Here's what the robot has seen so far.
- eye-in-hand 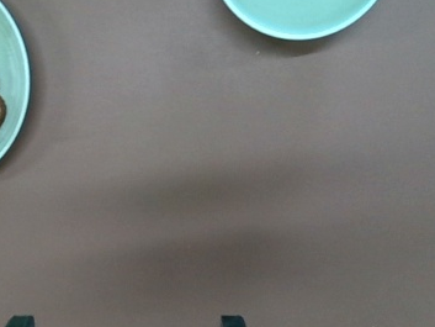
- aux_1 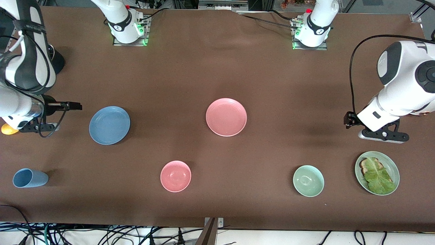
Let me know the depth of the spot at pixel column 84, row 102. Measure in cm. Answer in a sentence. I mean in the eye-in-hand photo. That's 42.4 cm.
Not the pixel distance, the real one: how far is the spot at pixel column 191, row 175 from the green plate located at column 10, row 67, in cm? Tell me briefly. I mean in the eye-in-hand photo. 19.2 cm or so.
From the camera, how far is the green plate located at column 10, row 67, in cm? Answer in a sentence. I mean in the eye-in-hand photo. It's roughly 41.3 cm from the lens.
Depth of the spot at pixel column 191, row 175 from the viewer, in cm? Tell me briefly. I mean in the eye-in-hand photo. About 43.1 cm from the camera.
